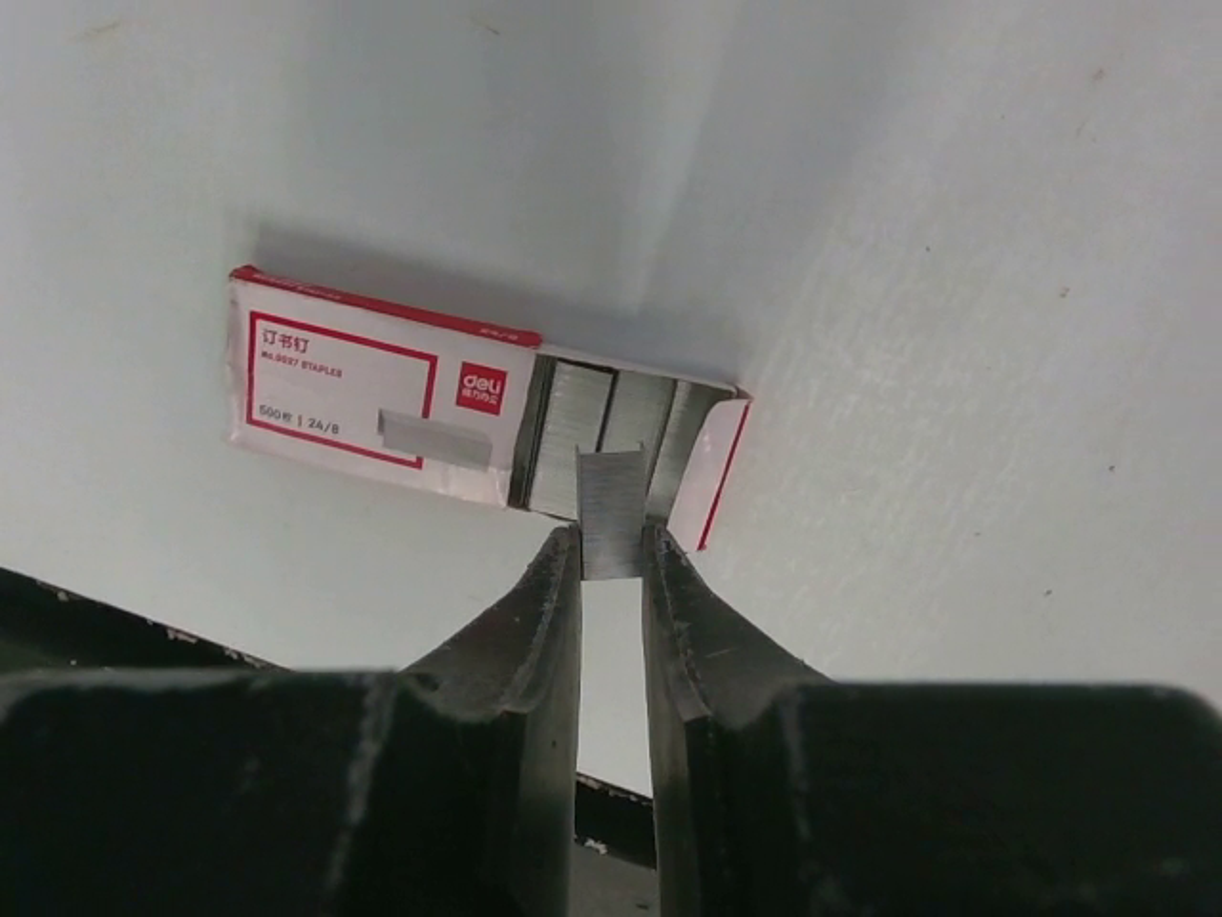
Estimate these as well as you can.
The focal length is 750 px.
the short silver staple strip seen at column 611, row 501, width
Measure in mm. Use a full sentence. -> The true width of the short silver staple strip seen at column 611, row 501 is 13mm.
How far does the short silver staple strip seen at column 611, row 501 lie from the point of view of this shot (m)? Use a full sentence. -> In camera coordinates, the short silver staple strip seen at column 611, row 501 has a depth of 0.15m.
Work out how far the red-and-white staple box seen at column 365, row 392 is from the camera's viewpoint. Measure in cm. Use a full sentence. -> The z-distance from the camera to the red-and-white staple box seen at column 365, row 392 is 17cm.
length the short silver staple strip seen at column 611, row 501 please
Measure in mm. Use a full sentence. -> Along its longest axis, the short silver staple strip seen at column 611, row 501 measures 25mm.
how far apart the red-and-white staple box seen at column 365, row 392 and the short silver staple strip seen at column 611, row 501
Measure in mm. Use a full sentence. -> Measured in 3D, the distance from the red-and-white staple box seen at column 365, row 392 to the short silver staple strip seen at column 611, row 501 is 64mm.
